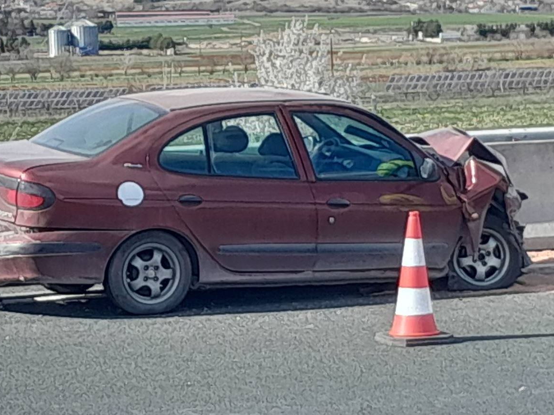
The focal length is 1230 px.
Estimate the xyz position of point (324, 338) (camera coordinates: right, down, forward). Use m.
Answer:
(0.29, 0.81, 7.60)

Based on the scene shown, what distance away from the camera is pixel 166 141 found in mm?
8171

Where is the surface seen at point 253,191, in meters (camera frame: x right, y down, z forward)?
(-0.16, -0.10, 8.27)

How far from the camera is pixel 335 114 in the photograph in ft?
28.3

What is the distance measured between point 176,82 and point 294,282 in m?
39.9

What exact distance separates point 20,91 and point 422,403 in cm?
4752

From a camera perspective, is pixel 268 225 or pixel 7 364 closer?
pixel 7 364

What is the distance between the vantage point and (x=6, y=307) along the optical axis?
330 inches

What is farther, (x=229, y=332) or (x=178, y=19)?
(x=178, y=19)

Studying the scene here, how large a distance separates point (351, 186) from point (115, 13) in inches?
2405

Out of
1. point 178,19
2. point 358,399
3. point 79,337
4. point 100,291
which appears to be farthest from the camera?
point 178,19

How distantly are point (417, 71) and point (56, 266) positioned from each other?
60975mm

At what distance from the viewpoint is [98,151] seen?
8124 mm

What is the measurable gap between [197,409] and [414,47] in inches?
2834

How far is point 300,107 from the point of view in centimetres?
858

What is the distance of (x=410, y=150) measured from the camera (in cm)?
875

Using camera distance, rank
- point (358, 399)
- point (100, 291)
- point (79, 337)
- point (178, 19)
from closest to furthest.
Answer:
point (358, 399) < point (79, 337) < point (100, 291) < point (178, 19)

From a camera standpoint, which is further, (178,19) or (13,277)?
(178,19)

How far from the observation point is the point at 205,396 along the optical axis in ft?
20.6

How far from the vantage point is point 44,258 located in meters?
7.82

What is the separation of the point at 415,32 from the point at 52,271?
7061 centimetres

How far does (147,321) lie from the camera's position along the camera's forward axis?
26.2ft

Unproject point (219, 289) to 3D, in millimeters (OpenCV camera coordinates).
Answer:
(-427, 606, 9148)
